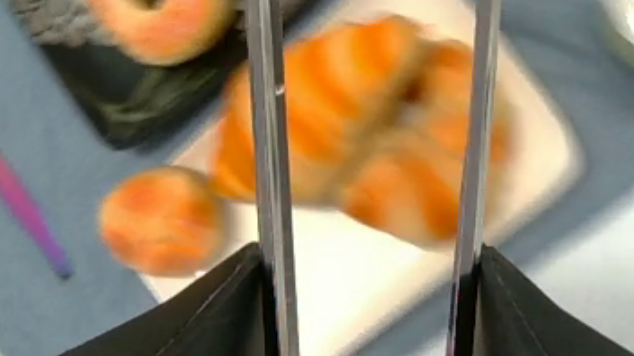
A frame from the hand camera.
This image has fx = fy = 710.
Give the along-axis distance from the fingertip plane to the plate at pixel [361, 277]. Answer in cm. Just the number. 13.8
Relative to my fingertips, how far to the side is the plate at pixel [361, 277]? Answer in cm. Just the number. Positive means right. -1.8
